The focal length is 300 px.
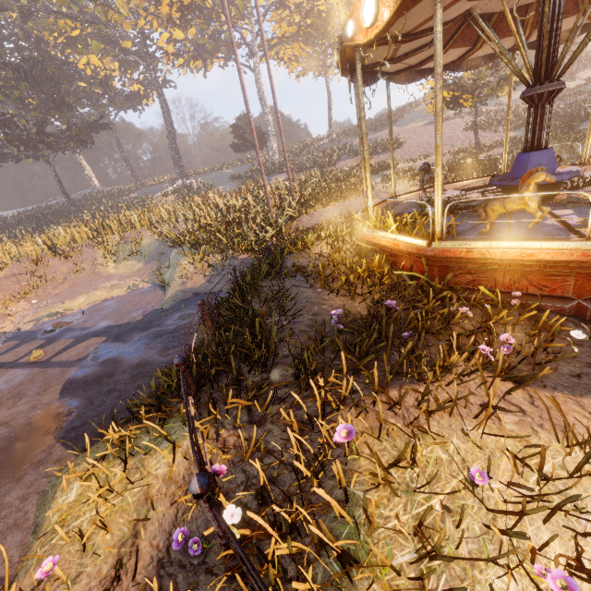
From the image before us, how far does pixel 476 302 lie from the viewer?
490cm

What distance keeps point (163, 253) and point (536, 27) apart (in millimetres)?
14663

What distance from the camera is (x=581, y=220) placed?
482cm

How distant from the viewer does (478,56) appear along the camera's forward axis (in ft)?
28.7

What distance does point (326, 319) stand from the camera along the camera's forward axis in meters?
5.45

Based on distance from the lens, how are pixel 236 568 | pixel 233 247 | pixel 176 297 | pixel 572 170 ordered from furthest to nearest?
pixel 233 247 > pixel 176 297 > pixel 572 170 > pixel 236 568

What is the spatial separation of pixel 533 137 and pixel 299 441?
772cm

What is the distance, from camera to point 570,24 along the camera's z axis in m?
6.98

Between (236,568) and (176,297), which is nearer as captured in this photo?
(236,568)

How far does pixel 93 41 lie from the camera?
30.5 m

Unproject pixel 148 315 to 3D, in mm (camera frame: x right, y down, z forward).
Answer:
(-4766, 642, 9562)

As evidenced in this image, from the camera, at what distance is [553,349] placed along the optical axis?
3.81 metres

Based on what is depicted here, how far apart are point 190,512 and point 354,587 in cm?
179

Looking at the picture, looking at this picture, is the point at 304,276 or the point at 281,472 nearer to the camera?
the point at 281,472

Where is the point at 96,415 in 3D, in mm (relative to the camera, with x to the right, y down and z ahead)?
(-3696, 2221, 5488)

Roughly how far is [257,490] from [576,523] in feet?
8.35

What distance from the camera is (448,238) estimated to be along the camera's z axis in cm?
535

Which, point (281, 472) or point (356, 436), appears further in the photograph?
point (281, 472)

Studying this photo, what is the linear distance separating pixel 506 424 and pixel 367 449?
130 cm

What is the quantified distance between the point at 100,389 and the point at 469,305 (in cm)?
740

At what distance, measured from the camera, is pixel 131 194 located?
150 feet

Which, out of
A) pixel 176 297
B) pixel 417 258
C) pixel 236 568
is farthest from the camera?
pixel 176 297

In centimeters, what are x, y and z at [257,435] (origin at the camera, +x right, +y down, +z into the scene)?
(-44, 161, 341)
